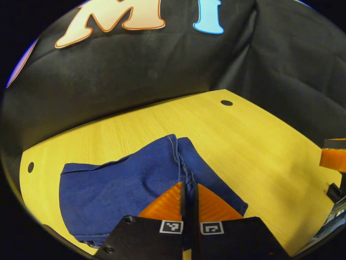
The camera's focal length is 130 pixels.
[INFO] measured depth of the yellow wooden table @ (242, 135): 352 millimeters
[INFO] the spot at pixel (117, 45) distance from lens: 289 millimeters
[INFO] Euclidean the spot at pixel (117, 45)–the yellow wooden table @ (242, 135): 487 millimeters
[INFO] the spot at pixel (178, 168) vs the spot at pixel (183, 73) farther: the spot at pixel (183, 73)
[INFO] the spot at pixel (183, 73) distance from the spot at pixel (178, 168): 425 millimeters
[INFO] the spot at pixel (253, 47) or the spot at pixel (216, 136) farther away: the spot at pixel (253, 47)
[INFO] closer to camera (the spot at pixel (262, 207) vs the spot at pixel (101, 100)): the spot at pixel (262, 207)
